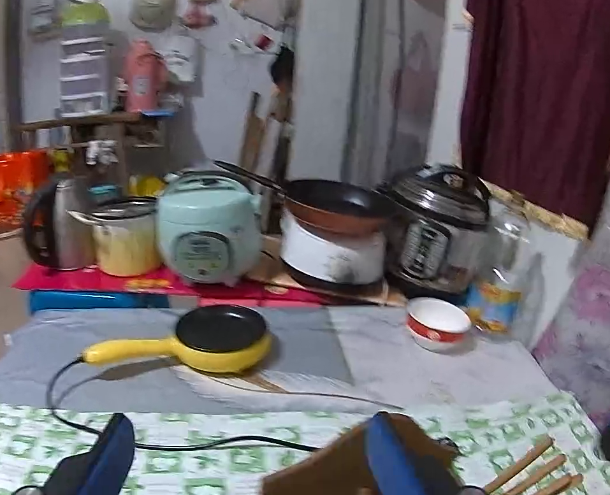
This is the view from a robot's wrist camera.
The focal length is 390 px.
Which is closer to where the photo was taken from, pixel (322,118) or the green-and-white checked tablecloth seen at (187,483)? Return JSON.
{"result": "green-and-white checked tablecloth seen at (187,483)"}
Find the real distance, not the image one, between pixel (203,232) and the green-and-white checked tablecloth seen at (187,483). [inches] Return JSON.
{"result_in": 18.4}
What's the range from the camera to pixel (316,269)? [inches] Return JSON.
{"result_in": 31.1}
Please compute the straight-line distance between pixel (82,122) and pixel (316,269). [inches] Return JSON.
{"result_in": 60.3}
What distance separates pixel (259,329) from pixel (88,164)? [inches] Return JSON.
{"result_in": 59.2}
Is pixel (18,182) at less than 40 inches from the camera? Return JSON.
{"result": false}
